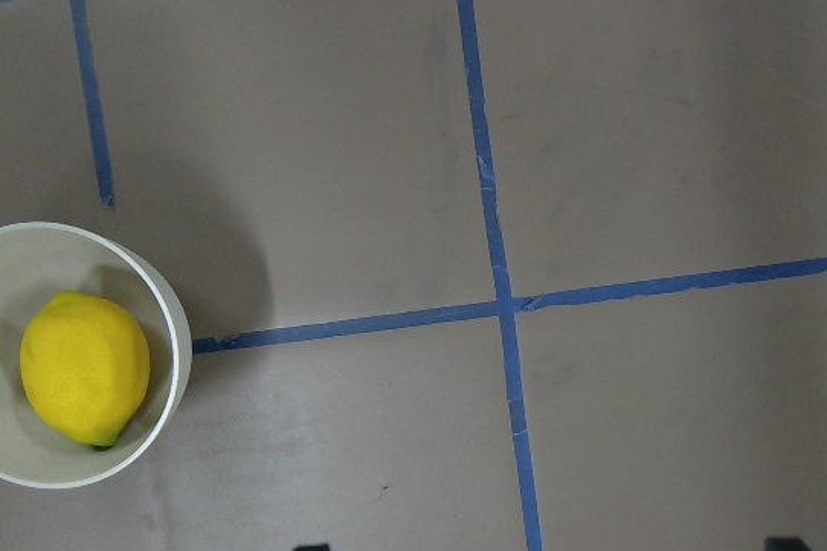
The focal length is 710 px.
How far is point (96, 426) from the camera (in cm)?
41.5
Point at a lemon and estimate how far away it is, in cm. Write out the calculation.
Position in the image: (83, 347)
Opposite edges: (47, 425), (119, 306)
Size in pixels = √((119 − 47)² + (425 − 306)²) = 139 px
Actual size ≈ 7.9 cm
Distance from the camera = focal length × actual size ÷ size in pixels = 710 × 7.9 ÷ 139 = 40.4 cm
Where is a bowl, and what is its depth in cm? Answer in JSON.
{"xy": [46, 257], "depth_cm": 43.1}
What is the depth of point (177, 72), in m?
0.45
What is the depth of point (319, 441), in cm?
46.9
